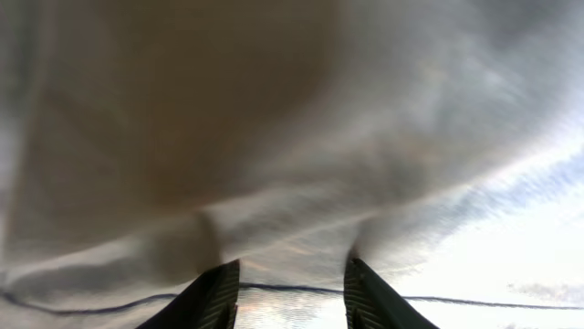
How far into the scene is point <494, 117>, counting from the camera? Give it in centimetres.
6.3
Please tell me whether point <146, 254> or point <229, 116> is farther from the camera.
point <146, 254>
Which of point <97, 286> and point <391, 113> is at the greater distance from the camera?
point <97, 286>
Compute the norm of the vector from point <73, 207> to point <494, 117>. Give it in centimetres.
10.1
